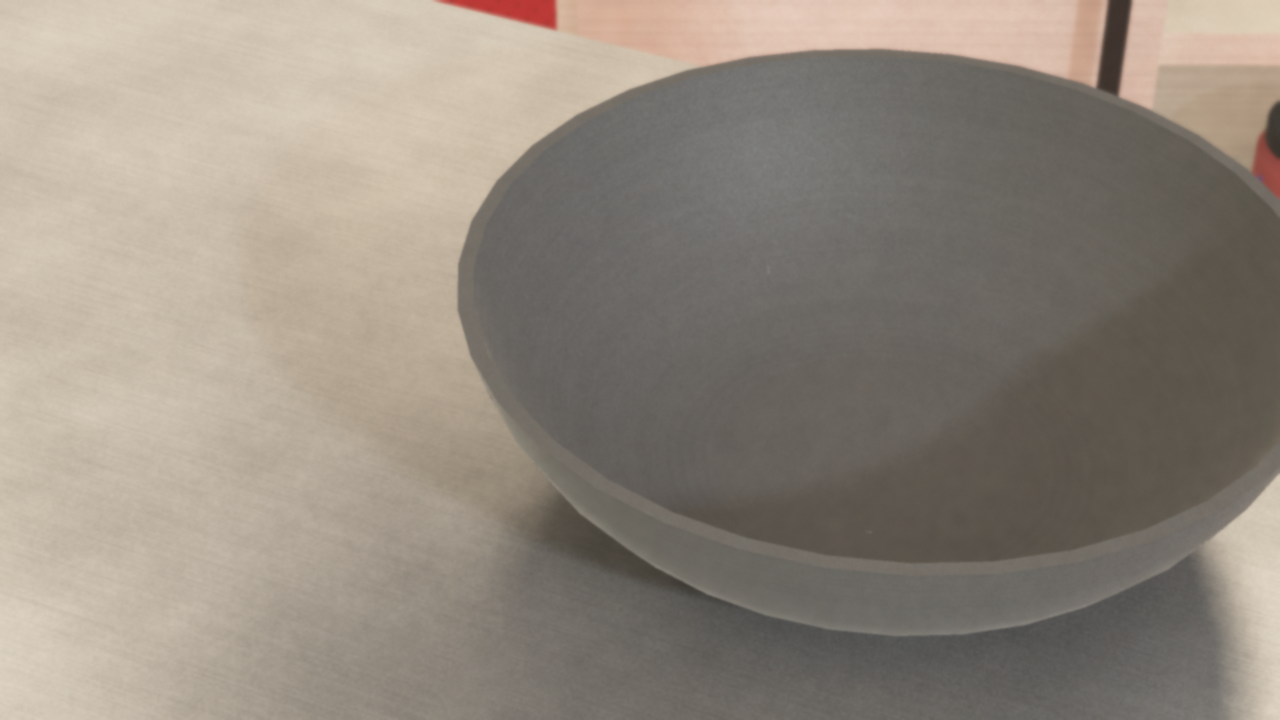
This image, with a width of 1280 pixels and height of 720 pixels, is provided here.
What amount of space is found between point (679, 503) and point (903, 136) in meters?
0.101

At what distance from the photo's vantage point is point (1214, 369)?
0.521 m

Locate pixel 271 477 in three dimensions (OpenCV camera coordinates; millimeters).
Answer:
(-71, 23, 526)

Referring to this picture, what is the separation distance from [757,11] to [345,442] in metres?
0.752

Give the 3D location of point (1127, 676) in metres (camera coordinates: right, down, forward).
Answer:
(0.087, 0.057, 0.485)

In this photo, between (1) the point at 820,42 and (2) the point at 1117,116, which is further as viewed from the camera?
(1) the point at 820,42

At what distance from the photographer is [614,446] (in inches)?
20.39

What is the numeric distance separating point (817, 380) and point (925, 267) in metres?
0.037

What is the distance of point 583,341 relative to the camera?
1.743 feet

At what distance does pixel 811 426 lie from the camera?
533 mm

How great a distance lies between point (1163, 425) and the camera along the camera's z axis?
0.522 m

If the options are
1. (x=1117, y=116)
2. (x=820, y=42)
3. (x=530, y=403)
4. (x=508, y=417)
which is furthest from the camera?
(x=820, y=42)

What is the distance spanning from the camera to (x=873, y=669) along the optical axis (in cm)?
48.6

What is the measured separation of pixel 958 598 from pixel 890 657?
4.9 centimetres

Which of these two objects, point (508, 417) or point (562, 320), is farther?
point (562, 320)

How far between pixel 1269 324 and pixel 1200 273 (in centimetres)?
2.5

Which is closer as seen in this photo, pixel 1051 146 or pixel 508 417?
pixel 508 417

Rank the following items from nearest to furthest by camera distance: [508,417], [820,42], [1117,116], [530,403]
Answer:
[508,417], [530,403], [1117,116], [820,42]

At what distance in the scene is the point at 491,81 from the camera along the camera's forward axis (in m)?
0.639

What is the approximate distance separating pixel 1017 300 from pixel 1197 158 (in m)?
0.047

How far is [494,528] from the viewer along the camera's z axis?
515mm

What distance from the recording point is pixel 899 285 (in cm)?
56.1

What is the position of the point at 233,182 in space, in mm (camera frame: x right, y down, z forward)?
(-90, -39, 605)
